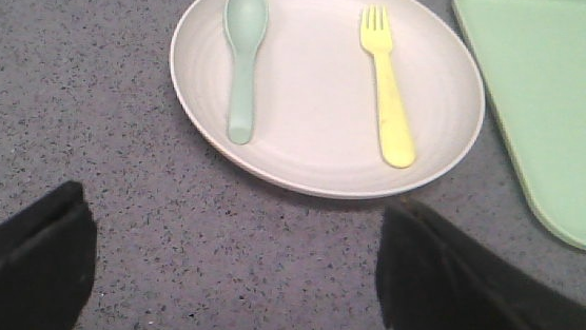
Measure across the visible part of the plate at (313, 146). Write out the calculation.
Actual span ≈ 22.0 cm
Edge pixels: (171, 44), (481, 121)
Span in pixels = √((481 − 171)² + (121 − 44)²) = 319 px
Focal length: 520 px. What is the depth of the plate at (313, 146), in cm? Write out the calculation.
Distance from the camera = focal length × actual span ÷ span in pixels = 520 × 22.0 ÷ 319 = 35.9 cm
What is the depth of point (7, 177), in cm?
32.1
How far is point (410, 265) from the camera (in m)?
0.096
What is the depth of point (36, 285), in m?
0.085
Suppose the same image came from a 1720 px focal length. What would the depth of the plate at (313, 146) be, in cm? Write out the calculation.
Distance from the camera = focal length × actual span ÷ span in pixels = 1720 × 22.0 ÷ 319 = 118.6 cm
